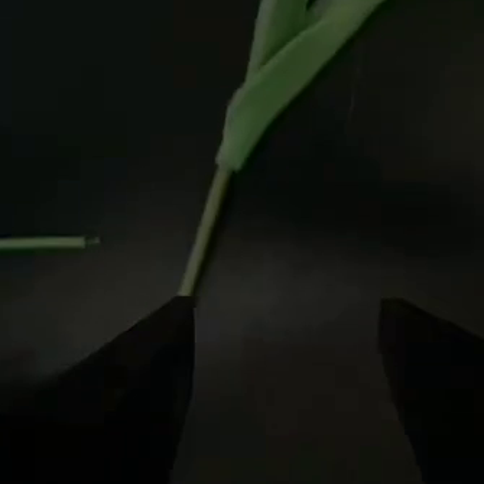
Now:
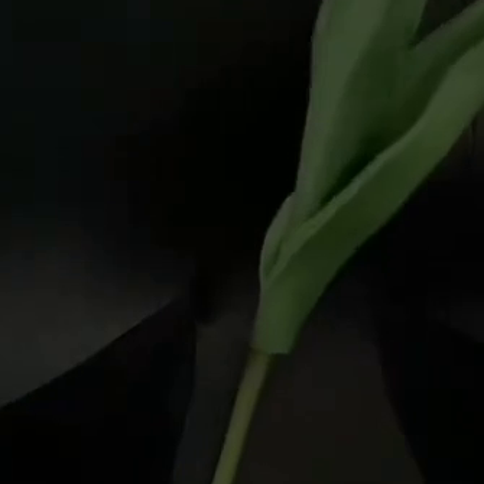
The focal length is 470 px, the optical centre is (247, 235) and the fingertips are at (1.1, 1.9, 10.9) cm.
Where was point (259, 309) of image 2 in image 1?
[222, 142]
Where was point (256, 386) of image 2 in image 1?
[221, 186]
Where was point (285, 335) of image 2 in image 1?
[240, 154]
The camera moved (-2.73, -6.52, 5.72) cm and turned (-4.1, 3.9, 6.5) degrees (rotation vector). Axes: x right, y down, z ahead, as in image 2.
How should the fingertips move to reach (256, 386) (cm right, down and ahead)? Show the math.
Match in image 1: (221, 186)
Lens distortion: small
Without the rotation = (221, 186) rotated by (4.1, -3.9, -6.5) degrees = (181, 156)
Parallax in y = 156 - 386 = -230 px
Pixels from centre = 156 - 235 = -79 px
Depth = (focal length × move down - pixels from centre × move ahead) / parallax = (470 × (-6.52) - (-79) × 5.72) / (-230) = (-3064.4 - (-451.88)) / (-230) = -2612.52 / (-230) = 11.4 cm
Right of the camera = (x - centre x) × depth / focal length = (256 - 247) × 11.4 / 470 = 0.2 cm
Down from the camera = (y - centre y) × depth / focal length = (386 - 235) × 11.4 / 470 = 3.7 cm
Offset = (right, down, depth) - fingertips = (0.2, 3.7, 11.4) - (1.1, 1.9, 10.9) = (-0.9, 1.8, 0.5) cm
If I closed now, would that point be between the fingertips? no
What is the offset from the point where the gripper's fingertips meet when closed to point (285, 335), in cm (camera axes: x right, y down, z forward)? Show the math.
Match in image 1: (240, 154)
Lens distortion: small
Without the rotation = (240, 154) rotated by (4.1, -3.9, -6.5) degrees = (196, 122)
Parallax in y = 122 - 335 = -213 px
Pixels from centre = 122 - 235 = -113 px
Depth = (focal length × move down - pixels from centre × move ahead) / parallax = (470 × (-6.52) - (-113) × 5.72) / (-213) = (-3064.4 - (-646.36)) / (-213) = -2418.04 / (-213) = 11.4 cm
Right of the camera = (x - centre x) × depth / focal length = (285 - 247) × 11.4 / 470 = 0.9 cm
Down from the camera = (y - centre y) × depth / focal length = (335 - 235) × 11.4 / 470 = 2.4 cm
Offset = (right, down, depth) - fingertips = (0.9, 2.4, 11.4) - (1.1, 1.9, 10.9) = (-0.2, 0.5, 0.5) cm
If I closed now, would that point be between the fingertips? yes
